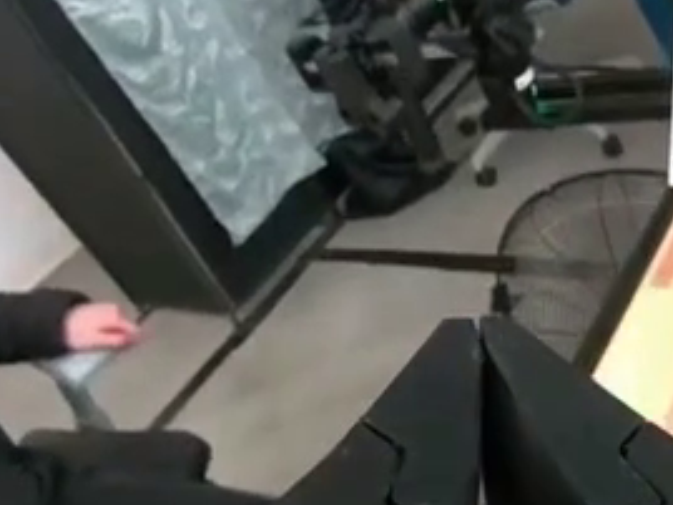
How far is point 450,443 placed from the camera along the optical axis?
71 mm

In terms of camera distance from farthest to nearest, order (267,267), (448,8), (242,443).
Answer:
(267,267) → (242,443) → (448,8)

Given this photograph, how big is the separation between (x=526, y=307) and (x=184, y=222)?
1.026 m

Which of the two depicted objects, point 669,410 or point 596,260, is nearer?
point 669,410

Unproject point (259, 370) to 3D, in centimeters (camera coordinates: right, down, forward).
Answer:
(-19.3, 30.5, 217.1)

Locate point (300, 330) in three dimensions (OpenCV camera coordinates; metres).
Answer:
(-0.092, 0.207, 2.230)

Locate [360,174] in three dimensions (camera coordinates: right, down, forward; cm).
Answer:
(7.8, -23.8, 248.0)

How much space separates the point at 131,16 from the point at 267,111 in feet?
1.537

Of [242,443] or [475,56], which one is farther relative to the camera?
[242,443]

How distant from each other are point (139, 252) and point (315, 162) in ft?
1.905

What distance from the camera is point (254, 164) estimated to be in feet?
7.748

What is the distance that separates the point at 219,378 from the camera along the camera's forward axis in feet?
7.349

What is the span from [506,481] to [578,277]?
4.933ft

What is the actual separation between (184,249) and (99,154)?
1.109 ft

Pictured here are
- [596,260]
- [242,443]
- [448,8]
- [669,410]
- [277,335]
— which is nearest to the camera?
[669,410]

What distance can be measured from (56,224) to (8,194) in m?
0.204

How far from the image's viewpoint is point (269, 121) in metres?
2.389

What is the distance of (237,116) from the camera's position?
2.319 m

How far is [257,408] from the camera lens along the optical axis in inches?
80.68

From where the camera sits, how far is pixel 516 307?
5.350 ft

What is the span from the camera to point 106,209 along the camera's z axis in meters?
2.351

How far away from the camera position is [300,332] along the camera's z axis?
2.219 meters

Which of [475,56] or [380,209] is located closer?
[475,56]
